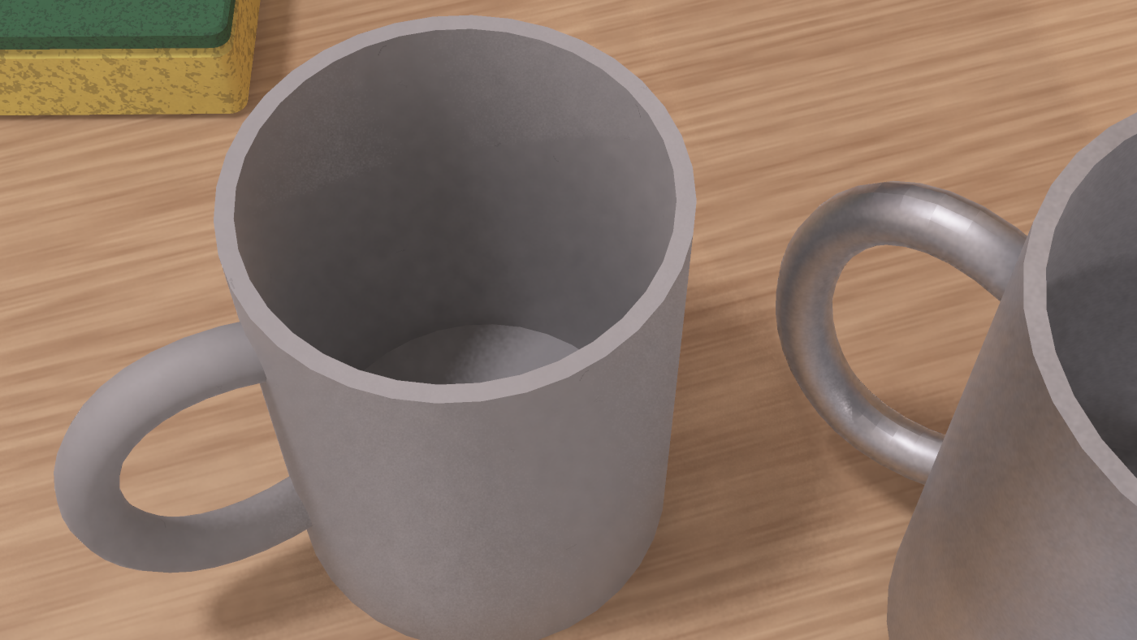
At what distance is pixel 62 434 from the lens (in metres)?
0.329

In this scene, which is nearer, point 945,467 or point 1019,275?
point 1019,275

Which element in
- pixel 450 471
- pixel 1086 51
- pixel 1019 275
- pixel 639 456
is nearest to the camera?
pixel 1019 275

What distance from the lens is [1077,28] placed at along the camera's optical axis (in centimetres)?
38.7

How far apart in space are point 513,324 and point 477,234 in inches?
1.27

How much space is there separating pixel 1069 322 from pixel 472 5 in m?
0.176

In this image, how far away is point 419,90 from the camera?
27.3cm

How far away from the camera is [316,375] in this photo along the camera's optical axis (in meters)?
0.229

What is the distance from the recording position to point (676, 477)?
1.060ft

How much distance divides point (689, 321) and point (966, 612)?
0.105 metres

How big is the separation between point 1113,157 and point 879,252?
12.2 centimetres

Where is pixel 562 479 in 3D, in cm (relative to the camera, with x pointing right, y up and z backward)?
(-0.1, -2.5, -25.3)

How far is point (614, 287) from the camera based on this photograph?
0.998ft

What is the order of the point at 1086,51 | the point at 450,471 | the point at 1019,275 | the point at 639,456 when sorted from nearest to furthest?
the point at 1019,275
the point at 450,471
the point at 639,456
the point at 1086,51

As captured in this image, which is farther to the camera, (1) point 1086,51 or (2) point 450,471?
(1) point 1086,51

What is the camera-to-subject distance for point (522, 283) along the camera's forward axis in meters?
0.323

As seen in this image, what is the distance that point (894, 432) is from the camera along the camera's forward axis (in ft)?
0.965

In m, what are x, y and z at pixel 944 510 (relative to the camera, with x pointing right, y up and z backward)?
(0.060, -0.031, -0.260)

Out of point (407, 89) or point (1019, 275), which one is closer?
point (1019, 275)

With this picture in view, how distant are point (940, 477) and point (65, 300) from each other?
0.189m

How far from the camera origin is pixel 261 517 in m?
0.289

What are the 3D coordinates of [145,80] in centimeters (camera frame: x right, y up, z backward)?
(-9.4, 5.4, -36.1)

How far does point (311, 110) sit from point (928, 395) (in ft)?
0.474
